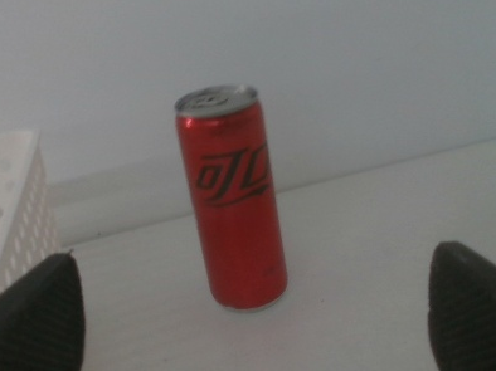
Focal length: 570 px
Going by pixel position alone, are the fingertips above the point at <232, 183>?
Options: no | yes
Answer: no
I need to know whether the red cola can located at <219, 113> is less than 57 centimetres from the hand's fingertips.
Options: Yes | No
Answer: Yes
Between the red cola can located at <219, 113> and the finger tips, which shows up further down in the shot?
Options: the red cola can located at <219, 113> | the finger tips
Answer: the finger tips
